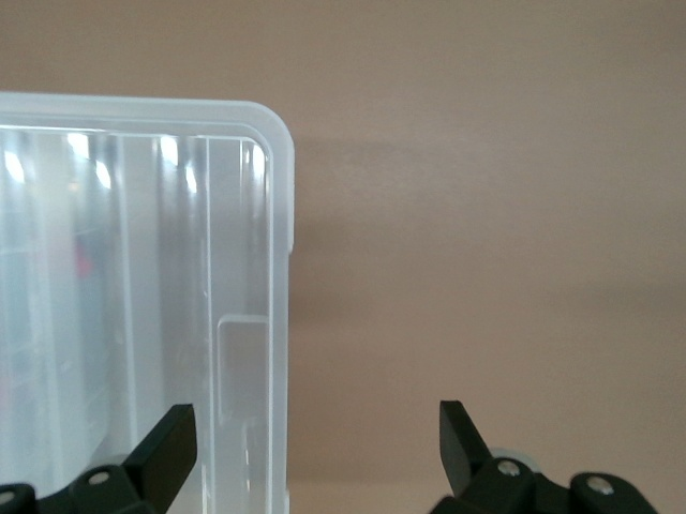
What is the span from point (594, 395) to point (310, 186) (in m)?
0.43

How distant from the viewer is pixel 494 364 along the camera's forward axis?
1.643 feet

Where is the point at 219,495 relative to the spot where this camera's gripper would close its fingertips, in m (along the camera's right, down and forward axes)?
(-0.090, 0.129, 0.165)

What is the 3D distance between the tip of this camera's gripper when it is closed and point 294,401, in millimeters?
362

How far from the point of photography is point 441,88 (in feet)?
1.48

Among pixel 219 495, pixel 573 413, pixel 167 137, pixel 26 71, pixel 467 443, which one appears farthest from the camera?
pixel 573 413

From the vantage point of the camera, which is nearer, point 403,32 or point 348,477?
point 403,32

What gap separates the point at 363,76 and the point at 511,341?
0.35m

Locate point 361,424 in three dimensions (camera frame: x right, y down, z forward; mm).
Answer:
(20, 205, 510)

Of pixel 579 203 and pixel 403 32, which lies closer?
pixel 403 32

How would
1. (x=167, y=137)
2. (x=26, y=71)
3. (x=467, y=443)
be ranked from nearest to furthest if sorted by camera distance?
(x=467, y=443)
(x=167, y=137)
(x=26, y=71)

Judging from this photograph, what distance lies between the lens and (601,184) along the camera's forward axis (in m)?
0.47

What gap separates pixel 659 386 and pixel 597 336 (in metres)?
0.11

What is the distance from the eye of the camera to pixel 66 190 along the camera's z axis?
11.91 inches

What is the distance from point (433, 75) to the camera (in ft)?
1.47

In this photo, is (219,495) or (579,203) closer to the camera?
(219,495)

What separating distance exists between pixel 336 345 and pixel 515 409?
237 millimetres

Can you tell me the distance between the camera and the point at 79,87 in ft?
1.45

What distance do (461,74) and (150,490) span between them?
1.517 ft

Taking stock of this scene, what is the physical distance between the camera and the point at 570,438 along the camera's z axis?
0.52 metres

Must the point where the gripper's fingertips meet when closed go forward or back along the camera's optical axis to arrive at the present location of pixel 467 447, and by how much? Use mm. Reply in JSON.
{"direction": "back", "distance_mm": 47}

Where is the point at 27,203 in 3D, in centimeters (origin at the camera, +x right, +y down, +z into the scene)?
(-23.4, -4.0, 30.2)

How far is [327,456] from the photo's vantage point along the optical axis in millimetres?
516

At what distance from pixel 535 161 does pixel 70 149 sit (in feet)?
1.46

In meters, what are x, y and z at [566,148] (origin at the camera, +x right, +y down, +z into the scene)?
(0.248, -0.124, 0.462)

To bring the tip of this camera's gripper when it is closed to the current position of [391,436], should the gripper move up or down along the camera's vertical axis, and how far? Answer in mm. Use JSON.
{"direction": "down", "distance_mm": 161}

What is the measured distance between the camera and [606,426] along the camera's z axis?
0.52m
